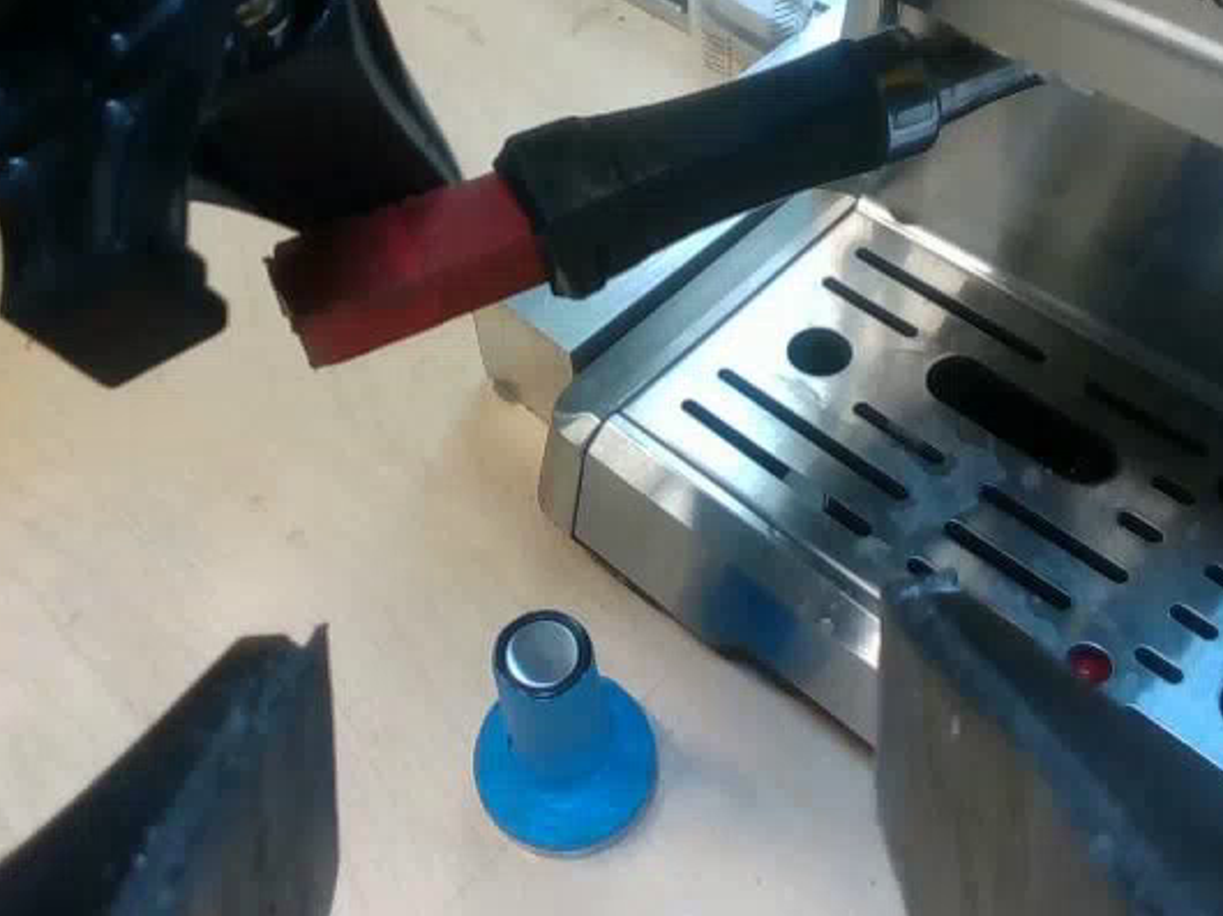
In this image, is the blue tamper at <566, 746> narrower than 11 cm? Yep.
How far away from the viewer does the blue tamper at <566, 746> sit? 35.7 cm.
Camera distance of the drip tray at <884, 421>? 39.3 cm.
